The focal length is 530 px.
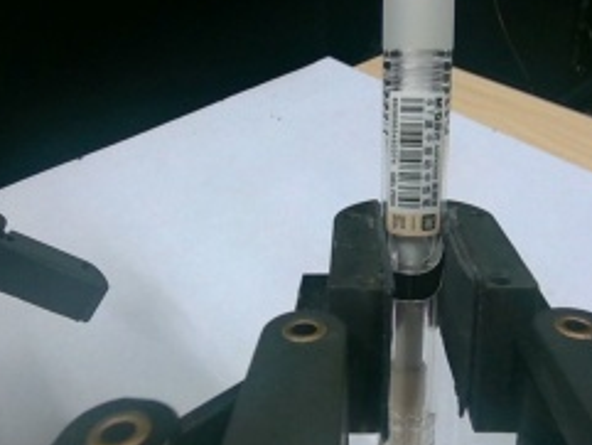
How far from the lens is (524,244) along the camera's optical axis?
0.939ft

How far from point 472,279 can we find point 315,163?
304mm

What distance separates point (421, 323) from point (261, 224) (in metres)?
0.243

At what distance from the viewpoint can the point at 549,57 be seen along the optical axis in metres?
1.357

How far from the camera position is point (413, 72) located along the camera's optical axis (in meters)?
0.082

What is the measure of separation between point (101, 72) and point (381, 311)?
0.563m

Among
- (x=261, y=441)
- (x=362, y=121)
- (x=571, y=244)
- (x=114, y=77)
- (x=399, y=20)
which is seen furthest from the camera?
(x=114, y=77)

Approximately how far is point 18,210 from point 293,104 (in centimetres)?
21.6

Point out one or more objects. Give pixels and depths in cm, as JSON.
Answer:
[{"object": "pen", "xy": [416, 106], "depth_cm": 8.4}]

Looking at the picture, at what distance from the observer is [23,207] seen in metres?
0.385

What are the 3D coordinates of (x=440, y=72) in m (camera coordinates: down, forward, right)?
(-0.024, 0.082, 0.023)

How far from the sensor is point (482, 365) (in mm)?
76

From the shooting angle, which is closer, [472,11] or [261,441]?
[261,441]

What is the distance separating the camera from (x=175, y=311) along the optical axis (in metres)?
0.290

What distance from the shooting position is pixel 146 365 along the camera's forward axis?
265 mm

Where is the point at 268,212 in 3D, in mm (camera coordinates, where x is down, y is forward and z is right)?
(-6, 341, -16)

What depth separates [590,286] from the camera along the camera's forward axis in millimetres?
257

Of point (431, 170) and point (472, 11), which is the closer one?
point (431, 170)
